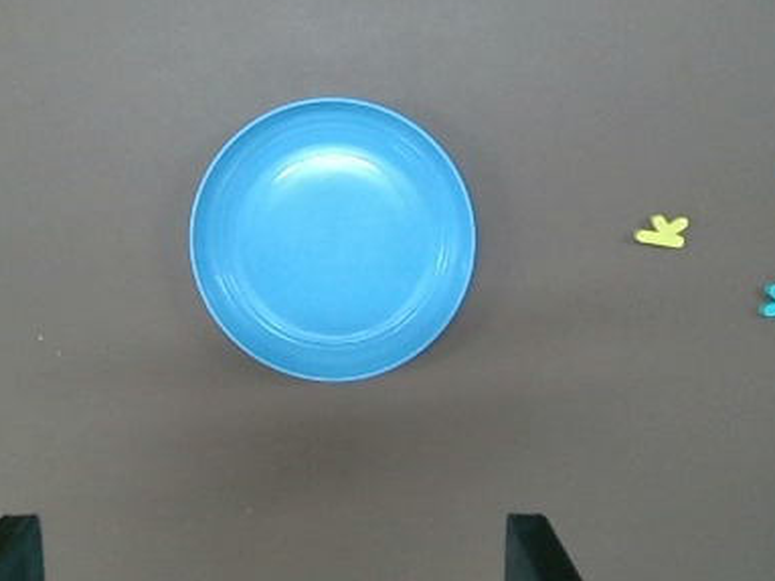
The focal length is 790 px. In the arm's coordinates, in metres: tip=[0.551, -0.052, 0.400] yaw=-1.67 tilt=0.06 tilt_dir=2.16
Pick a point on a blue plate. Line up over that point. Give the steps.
Blue plate: at (330, 225)
Spot straight below the gripper: (338, 252)
Error right in the image: about -0.005 m
Error up in the image: about 0.020 m
Image right, in the arm's axes = (cos(yaw), sin(yaw)) = (cos(-1.67), sin(-1.67)) = (-0.099, -0.995)
Image up, in the arm's axes = (-sin(yaw), cos(yaw)) = (0.995, -0.099)
Move = error right * image right + error up * image up = -0.005 * (-0.099, -0.995) + 0.020 * (0.995, -0.099) = (0.020, 0.003) m
Target = tip + move = (0.551, -0.052) + (0.020, 0.003) = (0.571, -0.049) m
Length of the move = sqrt(0.020^2 + 0.003^2) = 0.02022 m
Lined up to begin with (within 0.02 m)? 0.02022 >= 0.02, so no
